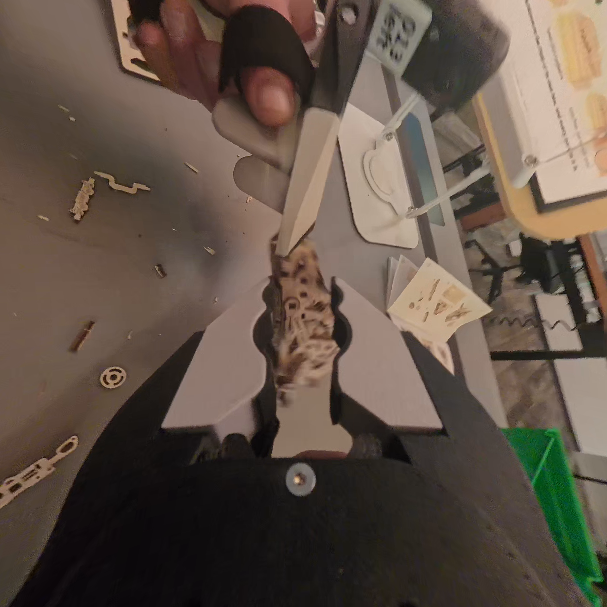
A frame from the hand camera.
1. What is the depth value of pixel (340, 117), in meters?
Close to 0.112 m.
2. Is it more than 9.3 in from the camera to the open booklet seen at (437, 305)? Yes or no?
Yes
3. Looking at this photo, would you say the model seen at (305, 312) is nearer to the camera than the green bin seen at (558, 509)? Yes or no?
Yes
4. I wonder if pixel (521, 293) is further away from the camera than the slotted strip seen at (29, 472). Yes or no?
Yes
